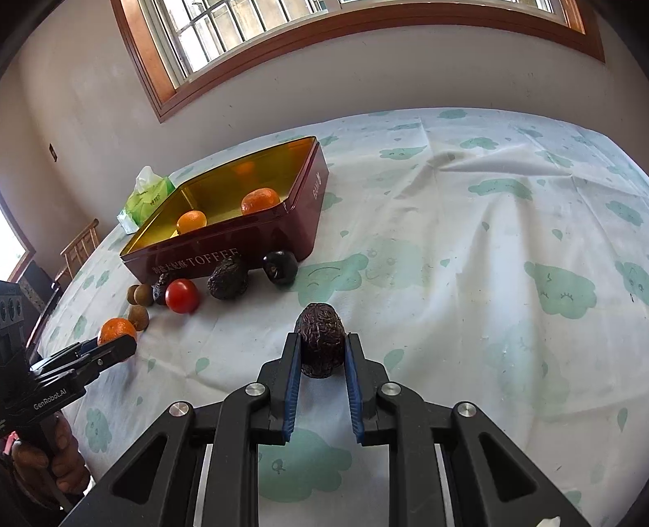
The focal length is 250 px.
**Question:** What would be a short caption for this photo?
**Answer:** Grippers picking up fruit at a table

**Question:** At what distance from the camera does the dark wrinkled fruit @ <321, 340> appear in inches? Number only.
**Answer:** 4.4

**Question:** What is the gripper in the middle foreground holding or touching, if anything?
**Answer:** a dark, wrinkled, date-like fruit

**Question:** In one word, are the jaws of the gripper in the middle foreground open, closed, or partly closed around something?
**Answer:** Partly

